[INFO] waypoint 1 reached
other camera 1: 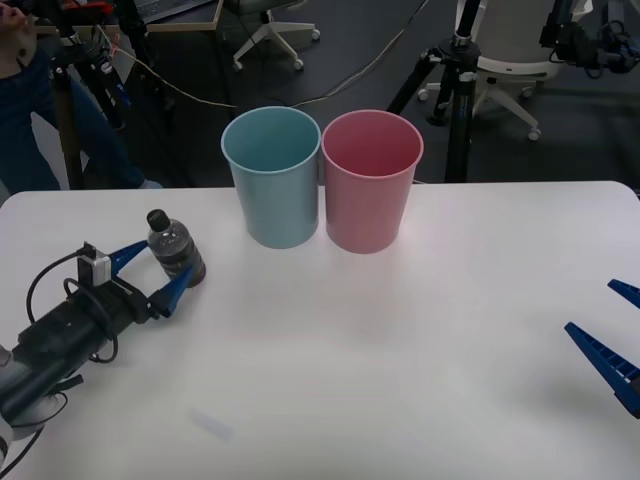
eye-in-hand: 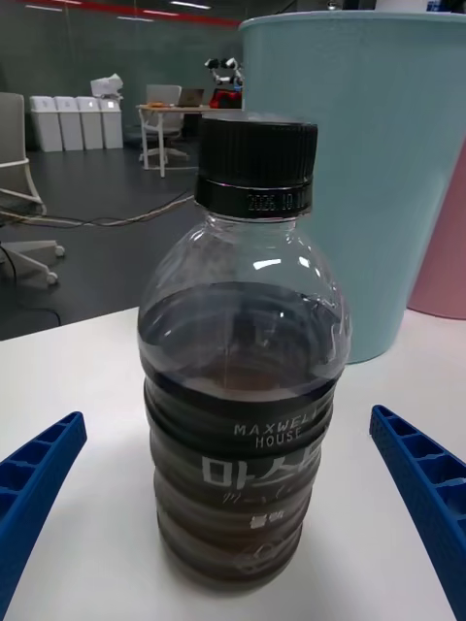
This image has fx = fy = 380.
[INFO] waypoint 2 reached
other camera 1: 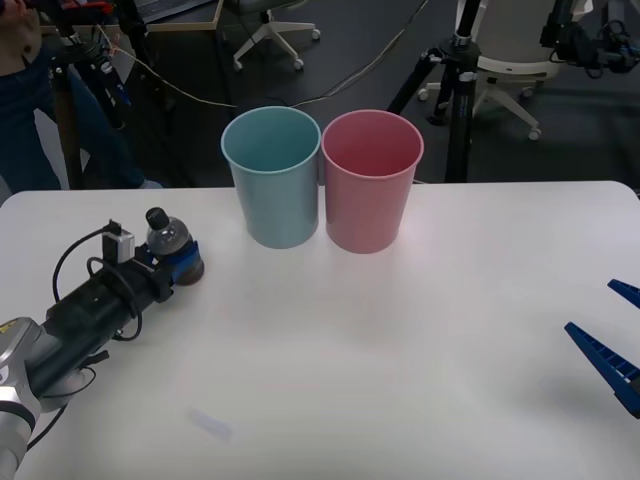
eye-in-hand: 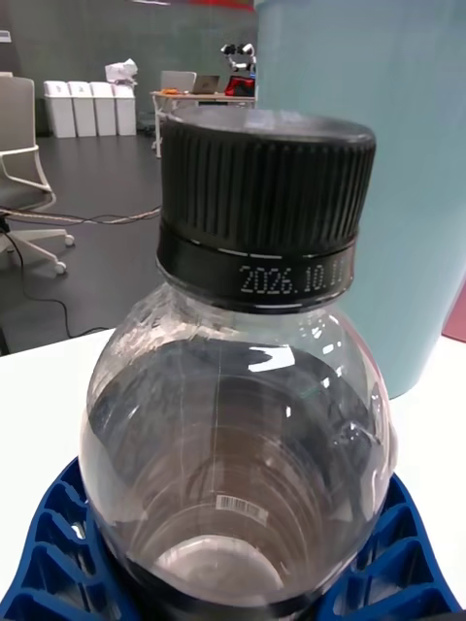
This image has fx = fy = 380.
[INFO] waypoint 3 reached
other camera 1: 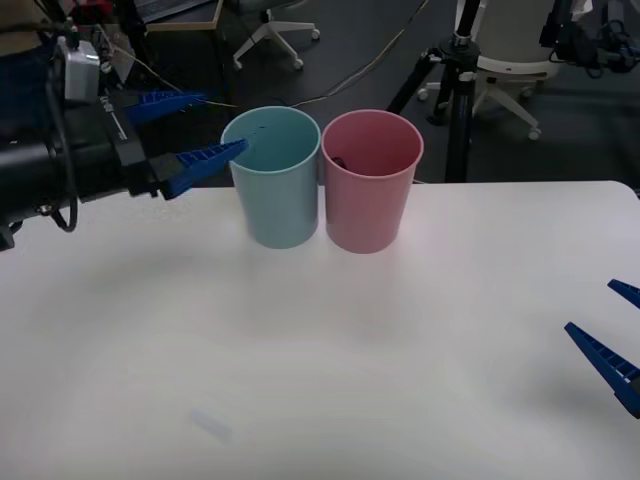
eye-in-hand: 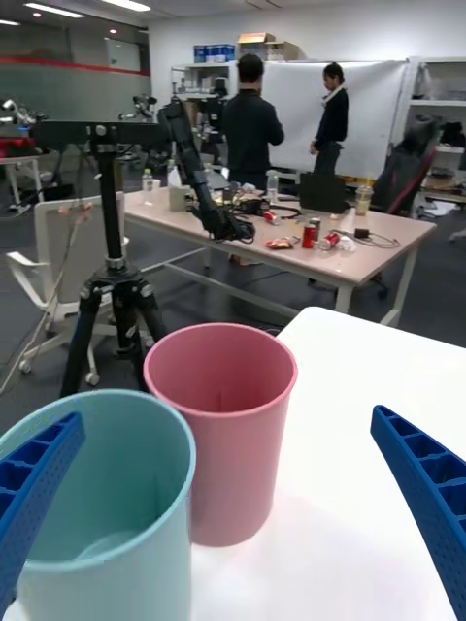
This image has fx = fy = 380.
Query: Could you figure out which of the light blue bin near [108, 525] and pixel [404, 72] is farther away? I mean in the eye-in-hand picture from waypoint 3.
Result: Pixel [404, 72]
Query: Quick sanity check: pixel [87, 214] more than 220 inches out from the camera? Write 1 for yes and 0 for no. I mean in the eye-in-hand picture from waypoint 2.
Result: 0
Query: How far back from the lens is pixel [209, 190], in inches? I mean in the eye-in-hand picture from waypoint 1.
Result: Approx. 3.8 inches
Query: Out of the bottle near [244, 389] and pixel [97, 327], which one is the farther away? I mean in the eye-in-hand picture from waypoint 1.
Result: Pixel [97, 327]
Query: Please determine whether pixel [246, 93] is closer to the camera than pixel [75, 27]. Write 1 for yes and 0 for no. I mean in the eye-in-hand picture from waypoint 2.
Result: 1
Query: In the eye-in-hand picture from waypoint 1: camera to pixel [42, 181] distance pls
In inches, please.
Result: Approx. 161.3 inches
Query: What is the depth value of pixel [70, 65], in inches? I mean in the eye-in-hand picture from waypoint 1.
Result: Approx. 207.3 inches
